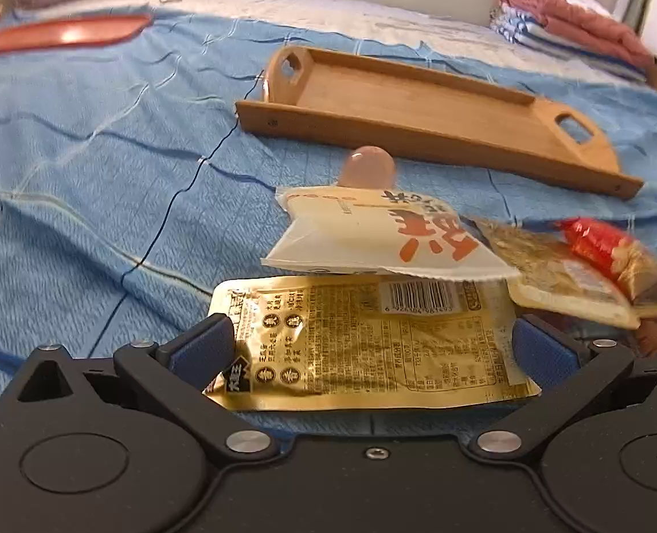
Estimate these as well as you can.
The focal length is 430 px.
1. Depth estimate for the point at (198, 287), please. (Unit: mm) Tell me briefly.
Roughly 186 mm from the viewpoint.
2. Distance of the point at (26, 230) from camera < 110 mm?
no
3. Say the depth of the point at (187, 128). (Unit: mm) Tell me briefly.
Approximately 303 mm.
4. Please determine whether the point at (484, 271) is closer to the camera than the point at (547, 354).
no
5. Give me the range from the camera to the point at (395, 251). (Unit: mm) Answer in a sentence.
It's 158 mm away.
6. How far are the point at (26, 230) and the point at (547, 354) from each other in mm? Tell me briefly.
Best guess: 237 mm.
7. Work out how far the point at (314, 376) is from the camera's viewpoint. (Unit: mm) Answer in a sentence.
That's 144 mm.
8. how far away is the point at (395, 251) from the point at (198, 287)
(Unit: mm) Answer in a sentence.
It comes to 89 mm.
